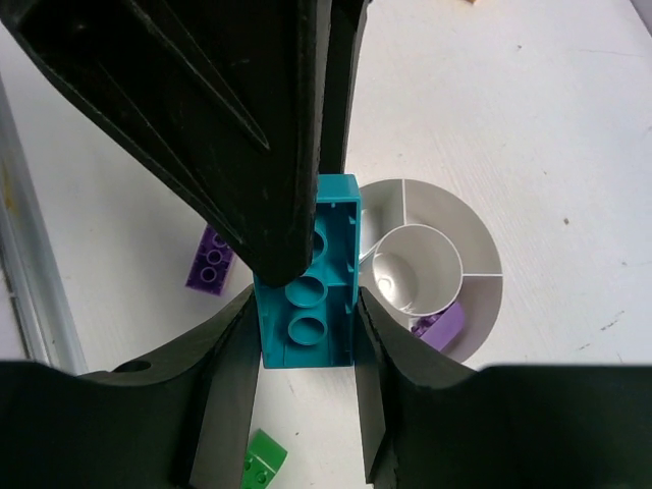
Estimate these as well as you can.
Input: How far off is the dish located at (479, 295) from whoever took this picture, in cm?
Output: 31.4 centimeters, roughly.
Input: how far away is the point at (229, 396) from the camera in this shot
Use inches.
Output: Around 3.6 inches.
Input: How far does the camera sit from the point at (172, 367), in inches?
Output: Depth: 2.9 inches.
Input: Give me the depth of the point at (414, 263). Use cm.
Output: Maybe 34.2 centimeters.
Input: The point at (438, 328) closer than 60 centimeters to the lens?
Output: yes
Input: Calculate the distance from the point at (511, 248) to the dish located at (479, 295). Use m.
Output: About 0.116 meters, straight-line.
